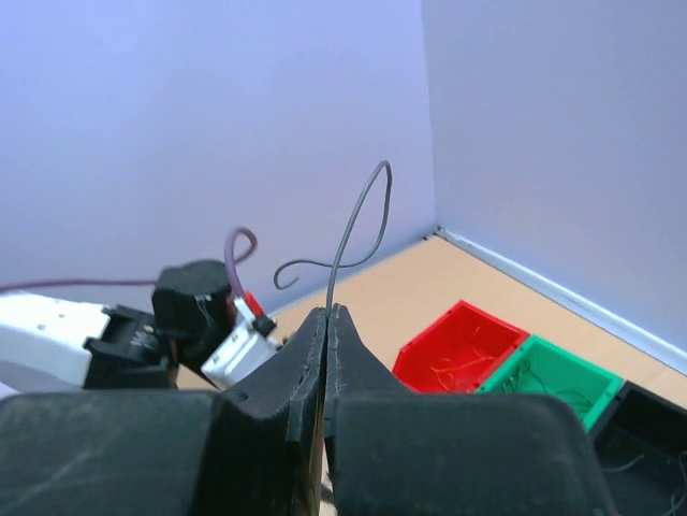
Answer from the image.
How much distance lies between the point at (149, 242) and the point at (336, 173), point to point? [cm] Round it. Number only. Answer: 37
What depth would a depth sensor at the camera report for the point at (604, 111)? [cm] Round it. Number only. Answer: 57
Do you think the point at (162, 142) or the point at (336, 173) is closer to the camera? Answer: point at (162, 142)
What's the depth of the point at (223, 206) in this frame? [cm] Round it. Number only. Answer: 76
